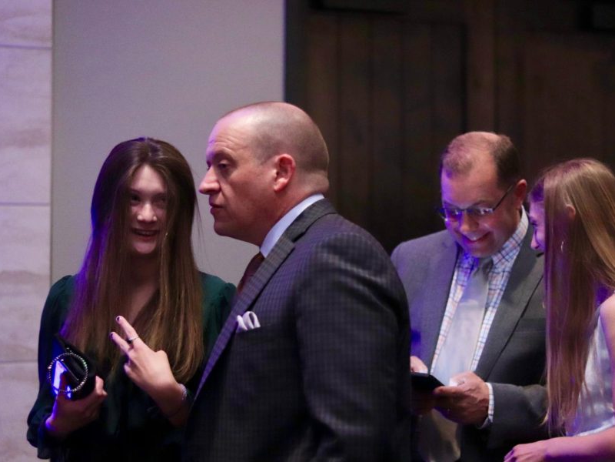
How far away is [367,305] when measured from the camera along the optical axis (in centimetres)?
308

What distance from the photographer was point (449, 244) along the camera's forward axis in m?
5.50

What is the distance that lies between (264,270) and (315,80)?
412 cm

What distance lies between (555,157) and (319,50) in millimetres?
1250

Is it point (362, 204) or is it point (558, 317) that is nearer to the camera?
point (558, 317)

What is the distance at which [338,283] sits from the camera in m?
3.10

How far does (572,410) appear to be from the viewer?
14.1 ft

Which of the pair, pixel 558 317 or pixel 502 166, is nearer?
pixel 558 317

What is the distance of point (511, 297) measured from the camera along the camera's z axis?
4.98 meters

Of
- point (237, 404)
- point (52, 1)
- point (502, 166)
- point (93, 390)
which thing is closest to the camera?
point (237, 404)

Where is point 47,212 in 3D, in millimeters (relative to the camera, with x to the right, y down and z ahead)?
(-925, -64, 6429)

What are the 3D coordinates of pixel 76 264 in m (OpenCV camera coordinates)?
(-0.85, 0.12, 6.62)

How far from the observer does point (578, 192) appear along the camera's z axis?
4.30 metres

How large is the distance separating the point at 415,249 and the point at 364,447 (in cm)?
269

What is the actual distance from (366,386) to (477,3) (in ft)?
16.6

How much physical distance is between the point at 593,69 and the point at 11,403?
3.24 metres

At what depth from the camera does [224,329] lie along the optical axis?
3.43m

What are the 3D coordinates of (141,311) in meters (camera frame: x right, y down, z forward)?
(-0.42, 0.21, 4.62)

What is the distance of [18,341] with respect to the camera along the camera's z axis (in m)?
6.38

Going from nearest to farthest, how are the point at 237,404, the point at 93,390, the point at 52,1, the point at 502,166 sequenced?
the point at 237,404
the point at 93,390
the point at 502,166
the point at 52,1

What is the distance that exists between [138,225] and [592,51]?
4.07m

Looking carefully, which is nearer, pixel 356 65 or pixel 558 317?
pixel 558 317

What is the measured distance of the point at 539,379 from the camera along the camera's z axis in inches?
194
